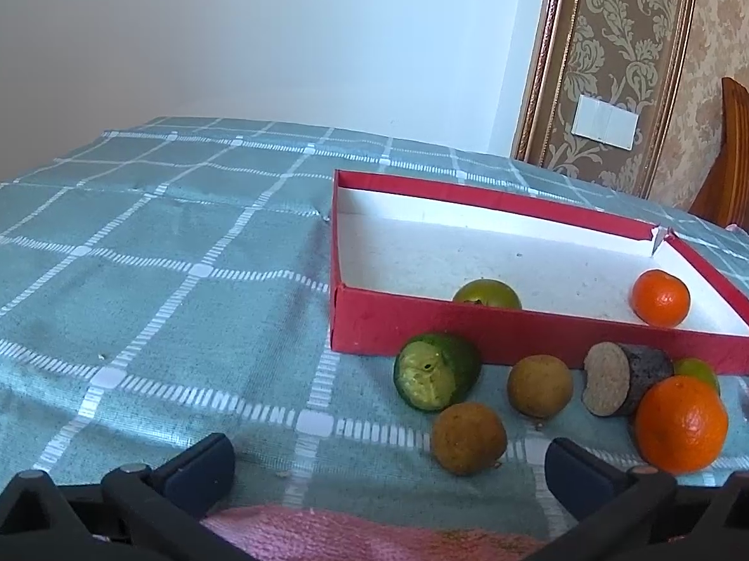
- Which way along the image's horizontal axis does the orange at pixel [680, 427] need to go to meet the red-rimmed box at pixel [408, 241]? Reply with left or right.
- left
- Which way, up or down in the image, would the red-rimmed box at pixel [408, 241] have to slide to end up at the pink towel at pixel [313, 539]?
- down
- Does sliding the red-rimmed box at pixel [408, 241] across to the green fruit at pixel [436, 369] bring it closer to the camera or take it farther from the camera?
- closer
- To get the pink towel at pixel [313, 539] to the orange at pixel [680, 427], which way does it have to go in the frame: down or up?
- up
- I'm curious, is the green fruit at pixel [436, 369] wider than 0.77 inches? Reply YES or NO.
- YES
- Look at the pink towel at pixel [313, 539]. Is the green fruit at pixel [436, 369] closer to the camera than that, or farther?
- farther
